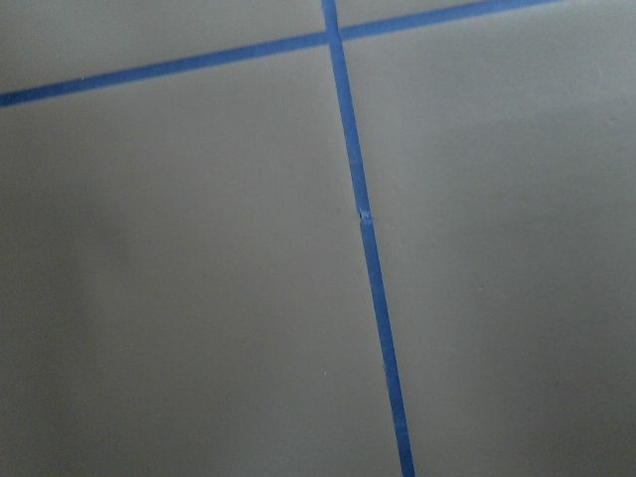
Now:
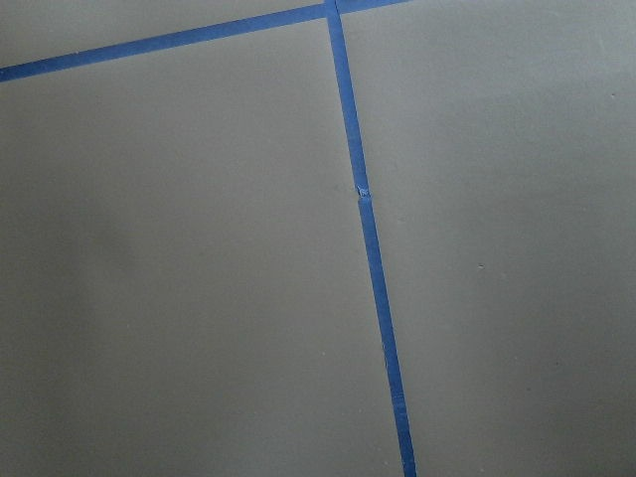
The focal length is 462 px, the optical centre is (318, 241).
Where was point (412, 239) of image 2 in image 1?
[413, 262]
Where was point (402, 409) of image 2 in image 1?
[404, 429]
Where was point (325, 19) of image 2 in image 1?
[327, 46]
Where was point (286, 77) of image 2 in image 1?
[289, 102]
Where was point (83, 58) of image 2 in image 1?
[89, 83]
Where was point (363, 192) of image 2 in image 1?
[364, 215]
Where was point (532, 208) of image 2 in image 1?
[531, 231]
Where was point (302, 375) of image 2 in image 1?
[305, 395]
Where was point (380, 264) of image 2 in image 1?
[381, 286]
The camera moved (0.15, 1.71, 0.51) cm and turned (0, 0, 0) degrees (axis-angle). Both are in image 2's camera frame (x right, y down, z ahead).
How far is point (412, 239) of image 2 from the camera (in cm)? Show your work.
Same point in image 1: (413, 262)
Lens distortion: small
With the camera's turn undone = (413, 262) rotated by (0, 0, 0) degrees = (413, 262)
Disparity in y = 262 - 239 = 23 px
Pixels from centre = 262 - 241 = 21 px
Depth = (focal length × move down - pixels from centre × move ahead) / disparity = (462 × 1.71 - 21 × 0.51) / 23 = (790.02 - 10.71) / 23 = 779.31 / 23 = 33.9 cm
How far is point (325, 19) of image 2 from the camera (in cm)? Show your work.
Same point in image 1: (327, 46)
Lens distortion: small
With the camera's turn undone = (327, 46) rotated by (0, 0, 0) degrees = (327, 46)
Disparity in y = 46 - 19 = 27 px
Pixels from centre = 46 - 241 = -195 px
Depth = (focal length × move down - pixels from centre × move ahead) / disparity = (462 × 1.71 - (-195) × 0.51) / 27 = (790.02 - (-99.45)) / 27 = 889.47 / 27 = 32.9 cm
